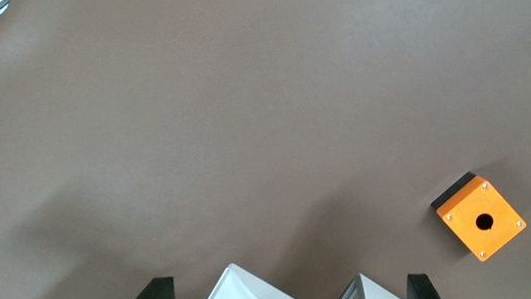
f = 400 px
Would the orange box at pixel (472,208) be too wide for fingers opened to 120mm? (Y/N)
N.
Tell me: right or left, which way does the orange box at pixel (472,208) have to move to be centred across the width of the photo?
Left.
